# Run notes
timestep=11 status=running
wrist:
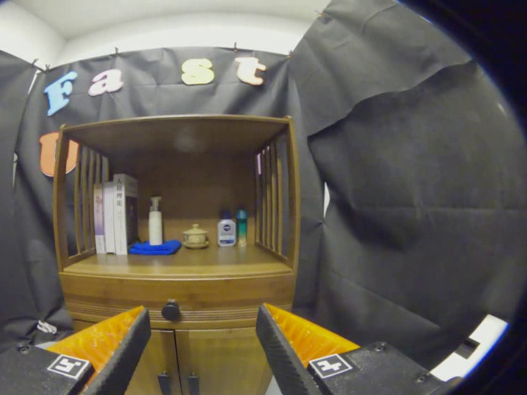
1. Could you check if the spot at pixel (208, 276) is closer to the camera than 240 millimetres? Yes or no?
no
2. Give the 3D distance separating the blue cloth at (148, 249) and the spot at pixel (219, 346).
about 372 millimetres
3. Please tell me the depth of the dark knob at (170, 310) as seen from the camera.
about 358 millimetres
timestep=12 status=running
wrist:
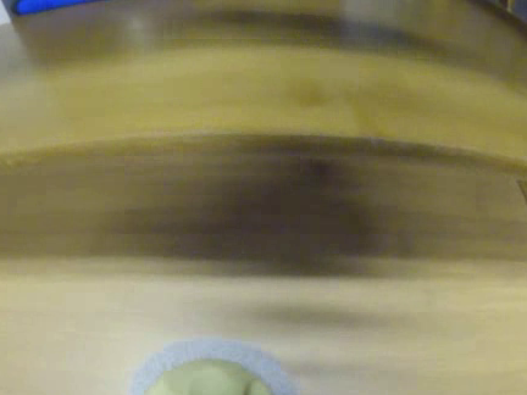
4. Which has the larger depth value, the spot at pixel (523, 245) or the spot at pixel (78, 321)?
the spot at pixel (523, 245)
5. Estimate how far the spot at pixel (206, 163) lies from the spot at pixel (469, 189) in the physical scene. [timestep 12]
about 193 millimetres
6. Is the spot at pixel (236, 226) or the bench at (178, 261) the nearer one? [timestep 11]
the bench at (178, 261)
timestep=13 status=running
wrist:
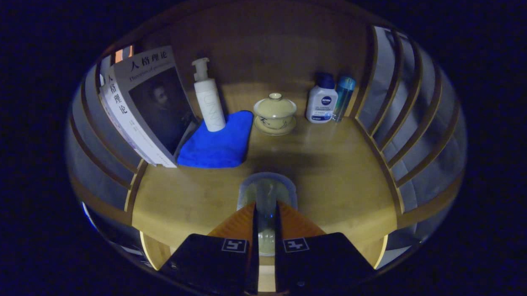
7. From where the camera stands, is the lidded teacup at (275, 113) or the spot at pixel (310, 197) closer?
the spot at pixel (310, 197)
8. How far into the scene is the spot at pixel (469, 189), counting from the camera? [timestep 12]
about 268 millimetres
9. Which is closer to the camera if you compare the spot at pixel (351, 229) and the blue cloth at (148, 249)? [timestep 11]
the blue cloth at (148, 249)
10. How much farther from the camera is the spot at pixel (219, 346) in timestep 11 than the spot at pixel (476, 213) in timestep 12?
138 millimetres
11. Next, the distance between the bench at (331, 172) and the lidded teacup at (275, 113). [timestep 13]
about 151 millimetres
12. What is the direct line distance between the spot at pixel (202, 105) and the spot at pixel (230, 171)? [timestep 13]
about 156 millimetres
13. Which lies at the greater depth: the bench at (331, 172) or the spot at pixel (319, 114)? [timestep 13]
the spot at pixel (319, 114)
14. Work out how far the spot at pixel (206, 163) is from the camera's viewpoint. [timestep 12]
about 272 millimetres
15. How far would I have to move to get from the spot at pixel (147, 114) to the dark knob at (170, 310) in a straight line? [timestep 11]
about 1121 millimetres
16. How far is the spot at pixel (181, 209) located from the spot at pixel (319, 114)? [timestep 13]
about 338 millimetres
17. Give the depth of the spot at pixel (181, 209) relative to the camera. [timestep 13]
about 169 millimetres
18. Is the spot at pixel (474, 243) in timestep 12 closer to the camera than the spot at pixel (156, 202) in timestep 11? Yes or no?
yes
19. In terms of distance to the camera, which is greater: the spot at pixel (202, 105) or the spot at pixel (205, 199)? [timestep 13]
the spot at pixel (202, 105)
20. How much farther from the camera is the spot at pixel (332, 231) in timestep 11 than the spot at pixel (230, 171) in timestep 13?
855 millimetres
